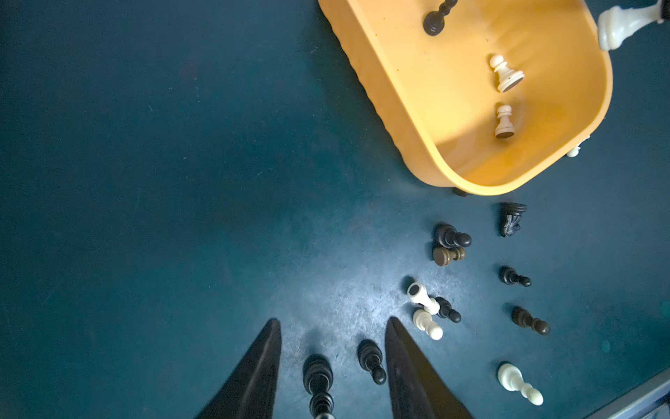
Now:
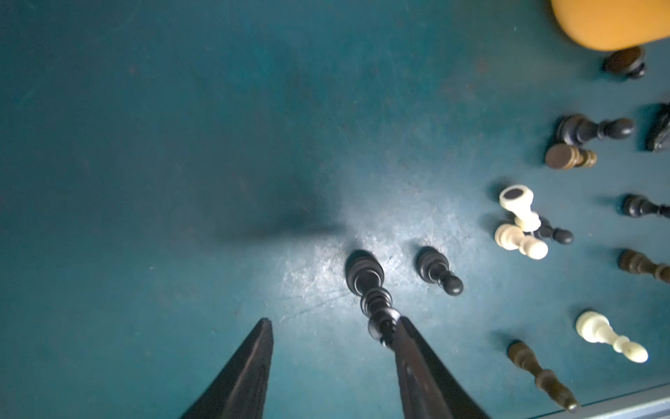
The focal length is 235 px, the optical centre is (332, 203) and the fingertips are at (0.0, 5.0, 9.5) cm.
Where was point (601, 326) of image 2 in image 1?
[512, 376]
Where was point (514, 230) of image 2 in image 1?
[423, 315]
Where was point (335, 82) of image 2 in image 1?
[274, 238]
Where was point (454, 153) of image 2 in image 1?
[367, 267]
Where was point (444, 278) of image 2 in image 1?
[373, 369]
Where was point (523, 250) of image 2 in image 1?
[428, 333]
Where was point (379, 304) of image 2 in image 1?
[321, 409]
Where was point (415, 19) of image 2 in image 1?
[322, 187]
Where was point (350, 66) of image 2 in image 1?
[282, 226]
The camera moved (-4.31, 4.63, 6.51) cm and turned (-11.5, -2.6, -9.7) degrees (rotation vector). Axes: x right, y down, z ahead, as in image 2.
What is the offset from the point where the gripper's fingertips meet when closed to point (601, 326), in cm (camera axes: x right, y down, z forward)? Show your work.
Match in image 1: (512, 376)
Lens distortion: small
With the camera's turn undone = (512, 376) rotated by (11.5, 2.6, 9.7) degrees = (480, 341)
Shift in x = 480 − 601 = -121 px
Pixels from centre = 480 − 332 = 148 px
Depth = (focal length × move right − pixels from centre × move ahead) ÷ shift = (235 × (-4.31) − 148 × 6.51) ÷ (-121) = (-1012.85 − 963.48) ÷ (-121) = -1976.33 ÷ (-121) = 16.3 cm
Right of the camera ≈ 18.7 cm
Down from the camera ≈ 8.0 cm
Offset = (right, down, depth) − fingertips = (18.7, 8.0, 16.3) − (0.0, 5.0, 9.5) = (18.7, 3.0, 6.8) cm
Between the fingers? no
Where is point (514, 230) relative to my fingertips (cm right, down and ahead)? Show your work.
Match in image 1: (423, 315)
Lens distortion: small
With the camera's turn undone = (423, 315) rotated by (11.5, 2.6, 9.7) degrees = (413, 276)
Shift in x = 413 − 514 = -101 px
Pixels from centre = 413 − 332 = 81 px
Depth = (focal length × move right − pixels from centre × move ahead) ÷ shift = (235 × (-4.31) − 81 × 6.51) ÷ (-101) = (-1012.85 − 527.31) ÷ (-101) = -1540.16 ÷ (-101) = 15.2 cm
Right of the camera = (x − centre x) × depth ÷ focal length = (514 − 332) × 15.2 ÷ 235 = 11.8 cm
Down from the camera = (y − centre y) × depth ÷ focal length = (230 − 203) × 15.2 ÷ 235 = 1.7 cm
Offset = (right, down, depth) − fingertips = (11.8, 1.7, 15.2) − (0.0, 5.0, 9.5) = (11.8, -3.3, 5.7) cm
Between the fingers? no
